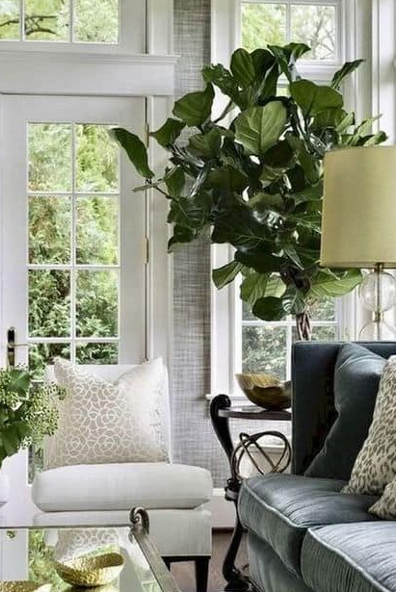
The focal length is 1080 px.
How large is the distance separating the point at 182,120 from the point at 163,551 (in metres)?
2.17

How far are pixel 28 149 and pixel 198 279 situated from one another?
1096mm

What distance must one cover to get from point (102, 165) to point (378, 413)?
2928mm

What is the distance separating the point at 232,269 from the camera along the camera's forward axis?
16.9 ft

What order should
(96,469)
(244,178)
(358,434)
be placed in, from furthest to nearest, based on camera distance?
1. (244,178)
2. (96,469)
3. (358,434)

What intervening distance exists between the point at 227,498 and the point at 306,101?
182cm

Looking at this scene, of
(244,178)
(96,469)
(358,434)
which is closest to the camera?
(358,434)

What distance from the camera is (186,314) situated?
561 centimetres

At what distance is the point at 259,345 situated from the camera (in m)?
5.76

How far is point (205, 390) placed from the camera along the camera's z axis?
5.63m

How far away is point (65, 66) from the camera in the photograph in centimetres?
555

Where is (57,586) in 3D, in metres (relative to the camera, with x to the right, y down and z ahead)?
(-0.30, 0.61, 2.25)

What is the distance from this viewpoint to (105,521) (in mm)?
3919

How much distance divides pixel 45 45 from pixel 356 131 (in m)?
1.66

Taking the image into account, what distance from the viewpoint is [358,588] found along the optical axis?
210 centimetres

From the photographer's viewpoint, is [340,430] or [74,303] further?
[74,303]

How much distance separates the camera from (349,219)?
3635 mm

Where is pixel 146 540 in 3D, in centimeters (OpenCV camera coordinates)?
(-13, 62, 273)

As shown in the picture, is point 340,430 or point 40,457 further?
point 40,457

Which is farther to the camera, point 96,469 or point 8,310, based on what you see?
point 8,310

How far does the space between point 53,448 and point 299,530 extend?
182cm

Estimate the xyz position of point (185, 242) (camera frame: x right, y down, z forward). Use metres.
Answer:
(-0.06, -0.26, 5.21)

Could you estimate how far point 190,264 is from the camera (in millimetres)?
5628
